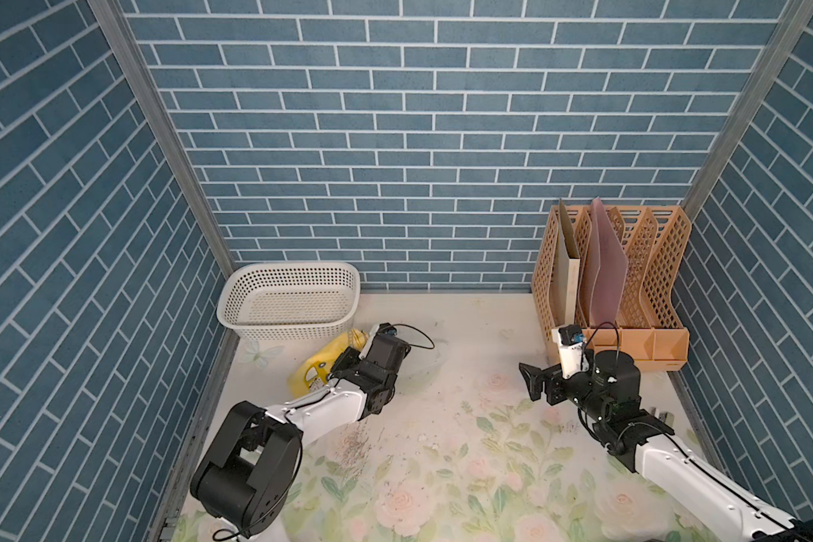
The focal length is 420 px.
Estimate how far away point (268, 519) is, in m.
0.491
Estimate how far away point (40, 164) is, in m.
0.608
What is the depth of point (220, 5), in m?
0.738
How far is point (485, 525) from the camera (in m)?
0.828
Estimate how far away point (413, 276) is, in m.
1.234
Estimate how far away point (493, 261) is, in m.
1.189
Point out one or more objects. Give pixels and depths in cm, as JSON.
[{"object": "pink file folder", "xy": [605, 262], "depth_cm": 93.7}]
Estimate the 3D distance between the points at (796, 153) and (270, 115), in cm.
100.8
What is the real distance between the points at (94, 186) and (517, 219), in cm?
87.8
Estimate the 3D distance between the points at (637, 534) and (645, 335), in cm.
46.2
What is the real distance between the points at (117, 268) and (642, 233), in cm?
115.9
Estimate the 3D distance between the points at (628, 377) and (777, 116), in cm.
62.9
